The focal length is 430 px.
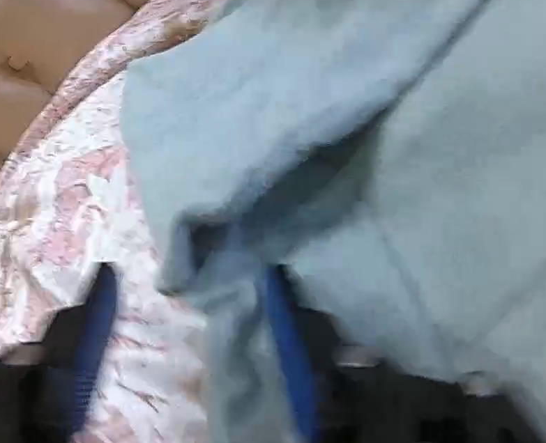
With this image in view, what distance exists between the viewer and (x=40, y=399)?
0.067 m

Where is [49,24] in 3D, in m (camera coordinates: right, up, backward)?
(-0.252, 0.227, -0.406)

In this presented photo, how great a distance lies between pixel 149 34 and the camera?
34.9 cm

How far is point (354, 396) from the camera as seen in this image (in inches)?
2.92

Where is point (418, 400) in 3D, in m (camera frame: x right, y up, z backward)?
(0.028, -0.033, -0.073)

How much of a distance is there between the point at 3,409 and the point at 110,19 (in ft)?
1.586

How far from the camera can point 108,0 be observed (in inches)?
16.51

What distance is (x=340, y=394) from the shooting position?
0.246 feet

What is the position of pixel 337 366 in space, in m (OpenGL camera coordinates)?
(0.014, -0.028, -0.081)

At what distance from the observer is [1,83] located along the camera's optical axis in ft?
1.406

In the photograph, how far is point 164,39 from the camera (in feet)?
1.066

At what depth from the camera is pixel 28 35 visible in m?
0.404

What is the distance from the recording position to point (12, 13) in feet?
1.233
